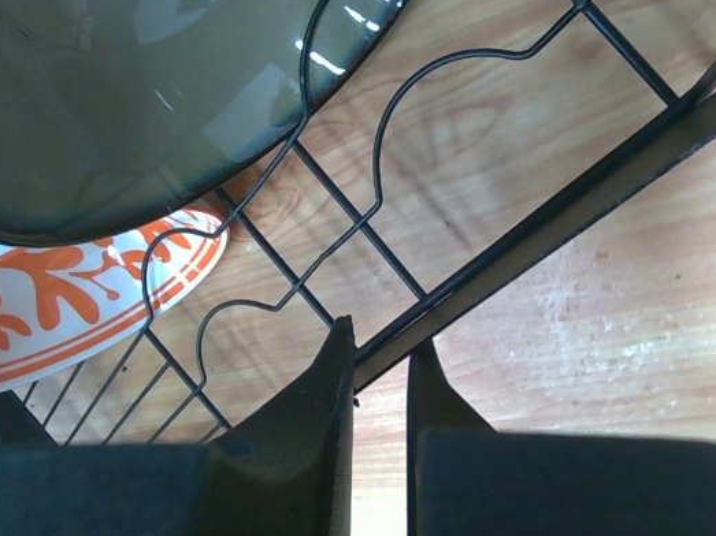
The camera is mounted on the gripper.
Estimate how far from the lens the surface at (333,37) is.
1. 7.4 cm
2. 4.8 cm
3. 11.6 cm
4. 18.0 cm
4.

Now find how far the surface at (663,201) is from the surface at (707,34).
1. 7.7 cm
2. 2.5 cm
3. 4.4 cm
3.

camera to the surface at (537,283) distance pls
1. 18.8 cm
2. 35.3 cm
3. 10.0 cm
1.

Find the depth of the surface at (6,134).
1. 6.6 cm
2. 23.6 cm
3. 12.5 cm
3.

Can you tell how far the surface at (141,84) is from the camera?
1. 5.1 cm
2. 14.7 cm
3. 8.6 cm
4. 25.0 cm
2.

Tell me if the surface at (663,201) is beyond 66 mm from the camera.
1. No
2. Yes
2.

